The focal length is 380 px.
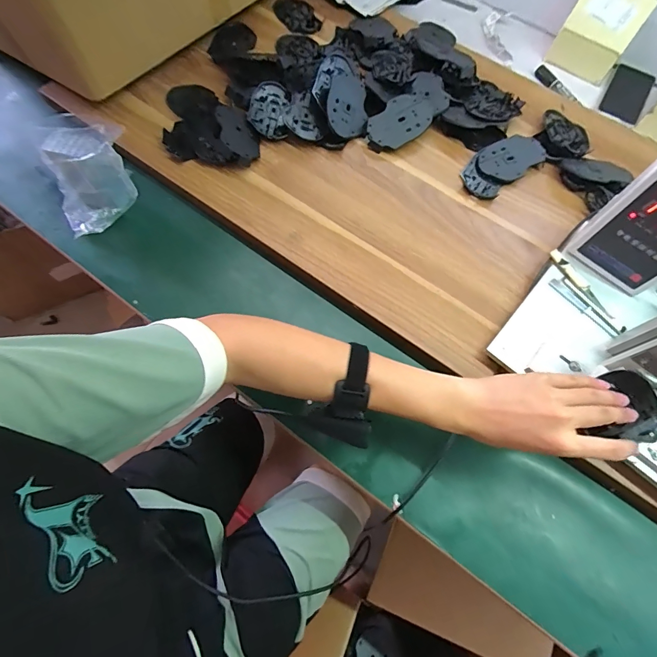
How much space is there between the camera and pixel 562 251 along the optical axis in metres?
0.542

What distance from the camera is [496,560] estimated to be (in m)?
0.442

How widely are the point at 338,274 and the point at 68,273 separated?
1006 mm

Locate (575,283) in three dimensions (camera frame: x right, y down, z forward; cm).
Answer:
(33.5, -6.1, 51.5)

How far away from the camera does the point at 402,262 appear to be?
22.15 inches

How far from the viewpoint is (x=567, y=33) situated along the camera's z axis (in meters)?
0.730

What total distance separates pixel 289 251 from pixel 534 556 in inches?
19.30

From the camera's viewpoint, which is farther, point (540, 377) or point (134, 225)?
point (134, 225)

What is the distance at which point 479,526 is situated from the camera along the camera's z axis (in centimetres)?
45.2

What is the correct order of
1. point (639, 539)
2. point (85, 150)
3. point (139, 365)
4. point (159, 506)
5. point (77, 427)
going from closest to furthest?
1. point (77, 427)
2. point (139, 365)
3. point (639, 539)
4. point (85, 150)
5. point (159, 506)

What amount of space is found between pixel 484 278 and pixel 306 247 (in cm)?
26.2

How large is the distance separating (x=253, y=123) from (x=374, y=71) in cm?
23.8

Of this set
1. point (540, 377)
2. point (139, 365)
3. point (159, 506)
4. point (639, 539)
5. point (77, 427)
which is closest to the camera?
point (77, 427)

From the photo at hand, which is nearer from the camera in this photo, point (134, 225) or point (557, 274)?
point (557, 274)

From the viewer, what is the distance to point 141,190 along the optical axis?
2.025 feet

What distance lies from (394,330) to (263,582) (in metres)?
0.382

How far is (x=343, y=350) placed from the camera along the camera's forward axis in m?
0.389

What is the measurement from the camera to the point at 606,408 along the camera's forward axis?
14.23 inches

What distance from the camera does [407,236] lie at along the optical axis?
578 mm

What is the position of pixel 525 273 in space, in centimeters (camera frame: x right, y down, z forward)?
(28.4, -8.0, 54.7)

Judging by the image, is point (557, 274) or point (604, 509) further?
point (557, 274)

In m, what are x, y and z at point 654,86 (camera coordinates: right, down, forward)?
(0.645, -0.480, 0.751)

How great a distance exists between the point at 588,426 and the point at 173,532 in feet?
1.758
